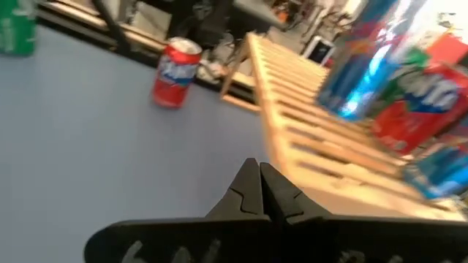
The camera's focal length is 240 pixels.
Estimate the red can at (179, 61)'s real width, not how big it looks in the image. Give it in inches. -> 2.5 inches
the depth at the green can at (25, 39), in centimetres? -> 38.2 centimetres
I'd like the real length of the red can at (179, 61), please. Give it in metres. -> 0.128 metres
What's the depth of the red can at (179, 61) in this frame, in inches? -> 15.8 inches
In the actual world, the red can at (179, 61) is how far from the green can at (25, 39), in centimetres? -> 25.0 centimetres
